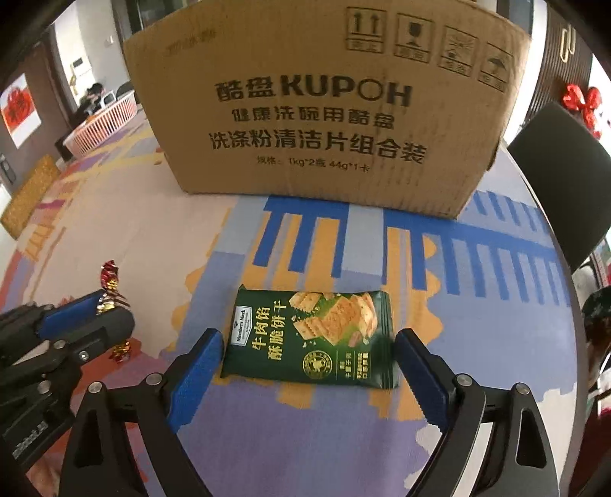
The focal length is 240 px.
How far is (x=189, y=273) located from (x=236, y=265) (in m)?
0.03

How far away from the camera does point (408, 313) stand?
0.400 ft

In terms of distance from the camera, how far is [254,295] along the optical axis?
0.12m

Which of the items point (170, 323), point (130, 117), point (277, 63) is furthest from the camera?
point (130, 117)

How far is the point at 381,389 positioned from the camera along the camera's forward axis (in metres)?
0.10

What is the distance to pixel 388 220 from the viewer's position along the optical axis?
0.16 m

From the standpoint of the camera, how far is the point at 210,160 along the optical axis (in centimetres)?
14.5

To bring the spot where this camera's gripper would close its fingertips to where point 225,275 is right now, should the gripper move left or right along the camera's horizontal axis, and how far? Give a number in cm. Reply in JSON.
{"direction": "left", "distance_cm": 5.3}

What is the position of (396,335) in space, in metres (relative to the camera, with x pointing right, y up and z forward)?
(0.043, -0.036, 0.106)

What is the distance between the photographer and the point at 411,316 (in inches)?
4.75

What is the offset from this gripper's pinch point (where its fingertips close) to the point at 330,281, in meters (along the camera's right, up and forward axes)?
(0.012, 0.026, 0.006)

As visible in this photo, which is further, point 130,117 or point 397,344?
point 130,117

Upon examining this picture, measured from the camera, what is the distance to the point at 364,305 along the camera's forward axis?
0.11 meters

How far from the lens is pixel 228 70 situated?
0.09 m

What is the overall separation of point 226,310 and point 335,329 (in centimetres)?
6.4

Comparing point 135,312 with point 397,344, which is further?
point 135,312

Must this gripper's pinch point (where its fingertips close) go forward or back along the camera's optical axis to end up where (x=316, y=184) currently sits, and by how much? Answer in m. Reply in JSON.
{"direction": "forward", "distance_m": 0.023}

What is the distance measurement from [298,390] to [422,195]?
0.14 metres

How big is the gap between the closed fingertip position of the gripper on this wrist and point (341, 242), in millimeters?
57

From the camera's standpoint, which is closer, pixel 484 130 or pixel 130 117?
pixel 484 130

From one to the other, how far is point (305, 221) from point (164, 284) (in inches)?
4.24

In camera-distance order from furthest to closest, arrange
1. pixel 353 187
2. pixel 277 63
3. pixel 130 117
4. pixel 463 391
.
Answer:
pixel 130 117 → pixel 353 187 → pixel 277 63 → pixel 463 391

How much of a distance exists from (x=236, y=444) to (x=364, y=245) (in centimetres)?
13.9

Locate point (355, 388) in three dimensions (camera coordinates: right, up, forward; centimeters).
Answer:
(2.3, -6.2, 10.3)

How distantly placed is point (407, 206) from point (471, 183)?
1.94 inches

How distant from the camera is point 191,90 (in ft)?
0.31

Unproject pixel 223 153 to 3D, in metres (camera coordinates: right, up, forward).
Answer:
(-0.058, 0.074, 0.138)
